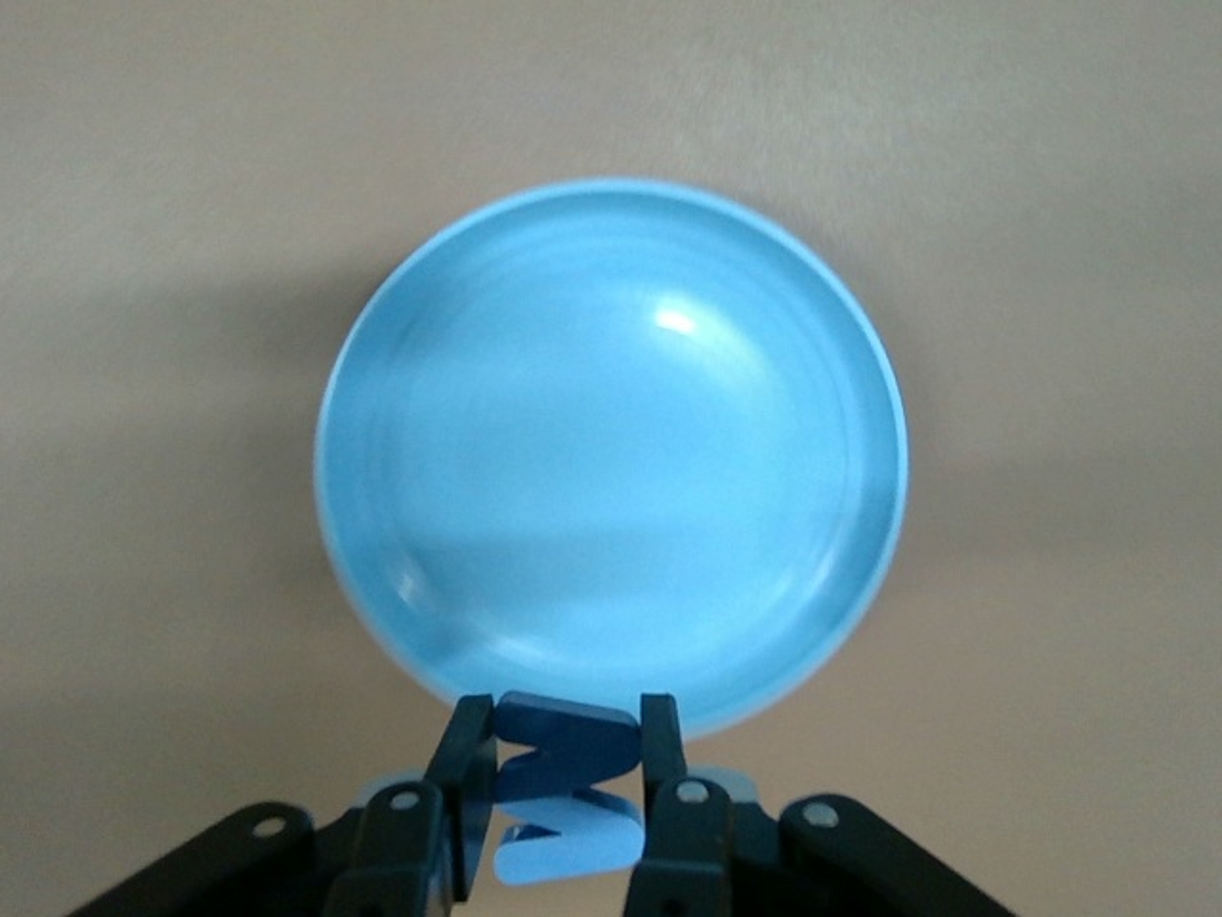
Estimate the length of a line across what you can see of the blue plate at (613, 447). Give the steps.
Actual size ~ 19.5 cm
Edge pixels: (323, 407), (905, 490)
Size in the image = sqrt((905 - 323)**2 + (490 - 407)**2) = 588 px
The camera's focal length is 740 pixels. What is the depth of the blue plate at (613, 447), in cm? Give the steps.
Distance = focal length * actual size / size in the image = 740 * 19.5 / 588 = 24.5 cm
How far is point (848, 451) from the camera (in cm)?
25.7
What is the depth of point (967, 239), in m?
0.249
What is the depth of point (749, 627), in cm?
27.7
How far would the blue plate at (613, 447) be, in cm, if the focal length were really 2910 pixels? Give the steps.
Distance = focal length * actual size / size in the image = 2910 * 19.5 / 588 = 96.5 cm
